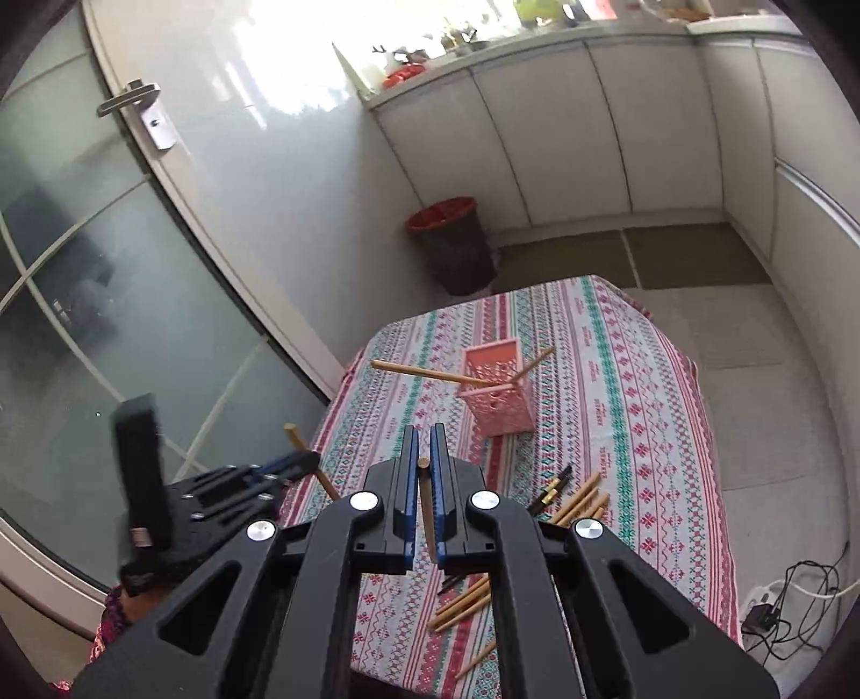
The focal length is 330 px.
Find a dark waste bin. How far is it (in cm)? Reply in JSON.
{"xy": [454, 245], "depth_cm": 105.2}
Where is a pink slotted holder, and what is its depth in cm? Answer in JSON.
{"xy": [499, 393], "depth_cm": 36.8}
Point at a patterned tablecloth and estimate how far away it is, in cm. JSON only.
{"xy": [635, 409], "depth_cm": 35.5}
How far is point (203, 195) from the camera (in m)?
0.416
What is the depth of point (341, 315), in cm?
85.9
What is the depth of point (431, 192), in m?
1.202
